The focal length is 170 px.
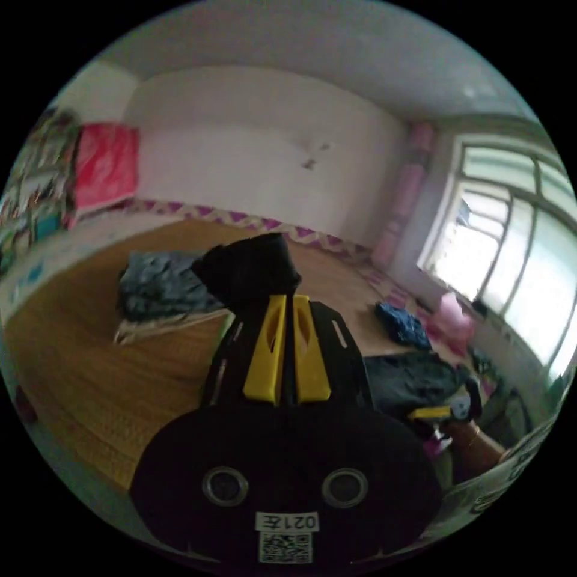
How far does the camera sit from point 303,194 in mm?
2011

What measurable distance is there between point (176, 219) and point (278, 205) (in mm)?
1354

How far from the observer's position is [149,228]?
1.247 meters

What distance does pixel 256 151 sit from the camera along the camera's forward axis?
5.367 feet

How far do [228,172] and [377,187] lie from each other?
2.070 metres

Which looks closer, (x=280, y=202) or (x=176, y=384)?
(x=176, y=384)

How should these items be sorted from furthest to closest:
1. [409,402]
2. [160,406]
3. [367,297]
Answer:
[367,297]
[409,402]
[160,406]

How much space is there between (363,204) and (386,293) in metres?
1.449

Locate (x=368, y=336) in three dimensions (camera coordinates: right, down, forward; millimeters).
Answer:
(367, 211, 763)

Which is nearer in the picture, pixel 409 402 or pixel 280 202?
pixel 409 402

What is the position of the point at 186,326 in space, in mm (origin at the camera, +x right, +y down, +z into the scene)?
(-347, 107, 488)

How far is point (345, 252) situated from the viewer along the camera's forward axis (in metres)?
2.491

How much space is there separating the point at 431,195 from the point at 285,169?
1952mm

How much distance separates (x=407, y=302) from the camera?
4.863ft

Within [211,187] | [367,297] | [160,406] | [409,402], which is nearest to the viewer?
[160,406]

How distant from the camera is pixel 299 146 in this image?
1.646 m

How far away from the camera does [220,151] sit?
5.111ft

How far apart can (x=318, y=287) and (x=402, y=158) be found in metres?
2.582

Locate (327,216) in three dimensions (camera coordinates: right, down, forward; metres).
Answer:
(0.487, -1.069, 2.203)

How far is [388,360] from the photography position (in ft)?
2.048

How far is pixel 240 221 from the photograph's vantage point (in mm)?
2074

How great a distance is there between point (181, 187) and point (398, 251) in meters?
3.095
